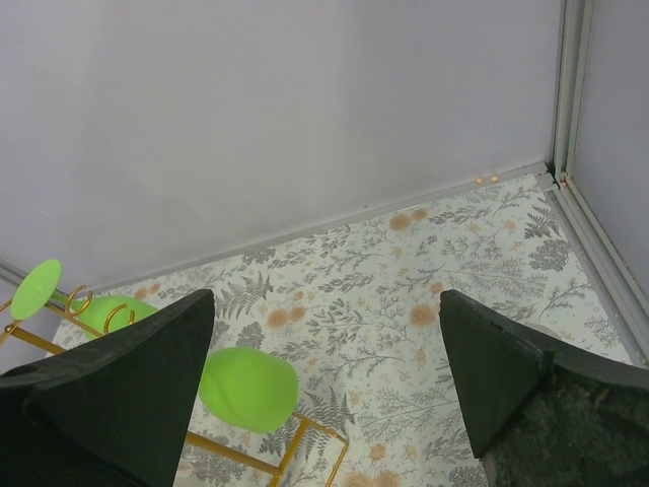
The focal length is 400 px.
Prompt: Work out how far the spot at (276, 132) is from the camera's viewpoint.
Response: 668 mm

Prompt: What depth would a depth sensor at the camera report for the spot at (181, 59)?
Response: 565 mm

Prompt: Measure how much further back the spot at (174, 208) is relative to the spot at (558, 23).
Response: 249 mm

Prompt: I'd like the distance from the camera to the spot at (124, 223).
Response: 826 mm

